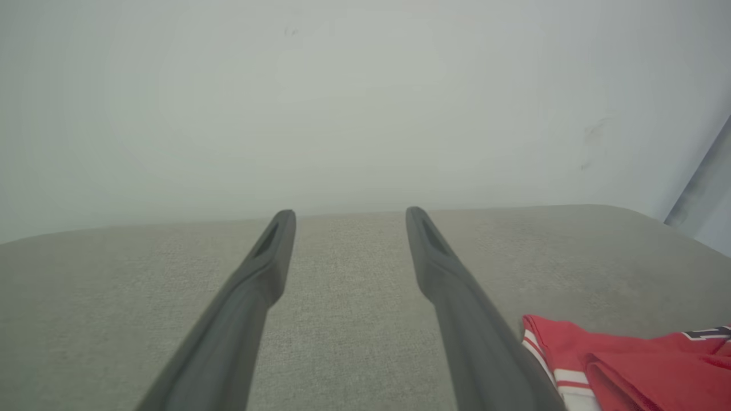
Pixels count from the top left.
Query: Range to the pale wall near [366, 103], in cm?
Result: about 52.7 cm
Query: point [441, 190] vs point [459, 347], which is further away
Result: point [441, 190]
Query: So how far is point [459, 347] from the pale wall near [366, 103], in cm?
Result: about 50.9 cm
